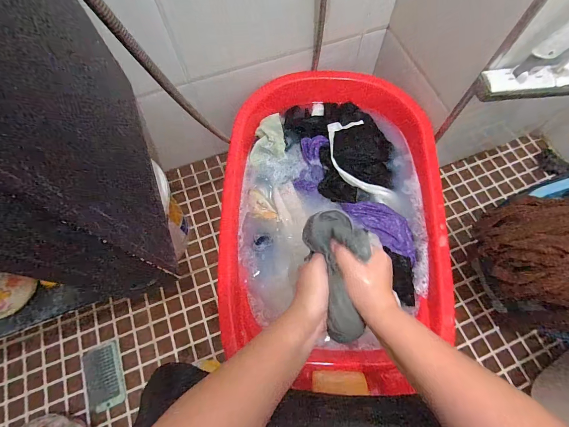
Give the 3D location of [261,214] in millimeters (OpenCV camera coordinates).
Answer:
(-53, 3, 678)

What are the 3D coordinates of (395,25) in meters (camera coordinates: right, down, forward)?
(0.272, -0.462, 0.706)

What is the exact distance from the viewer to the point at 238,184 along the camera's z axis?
699 mm

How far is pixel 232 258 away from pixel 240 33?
61.0cm

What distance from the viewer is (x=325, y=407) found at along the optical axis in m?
0.376

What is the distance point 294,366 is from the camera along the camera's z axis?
1.154 feet

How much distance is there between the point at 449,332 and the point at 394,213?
258mm

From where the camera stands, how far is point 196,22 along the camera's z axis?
734 mm

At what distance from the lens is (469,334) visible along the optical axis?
751mm

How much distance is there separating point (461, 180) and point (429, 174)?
31.5 centimetres

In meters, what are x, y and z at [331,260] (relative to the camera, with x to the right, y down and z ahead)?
(0.062, 0.063, 0.393)

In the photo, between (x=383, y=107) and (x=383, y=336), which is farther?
(x=383, y=107)

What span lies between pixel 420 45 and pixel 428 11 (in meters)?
0.070

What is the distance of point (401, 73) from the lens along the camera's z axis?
75.1cm

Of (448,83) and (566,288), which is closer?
(566,288)

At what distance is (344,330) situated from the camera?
1.215 feet

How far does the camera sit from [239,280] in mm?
613

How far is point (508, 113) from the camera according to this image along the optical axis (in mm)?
975

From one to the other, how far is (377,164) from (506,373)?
0.598 m

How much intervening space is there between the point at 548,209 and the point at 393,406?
1.455 feet

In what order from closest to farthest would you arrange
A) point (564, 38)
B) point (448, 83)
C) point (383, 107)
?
point (564, 38)
point (448, 83)
point (383, 107)

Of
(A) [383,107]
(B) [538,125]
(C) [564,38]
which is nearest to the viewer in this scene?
(C) [564,38]

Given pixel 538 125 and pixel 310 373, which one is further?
pixel 538 125
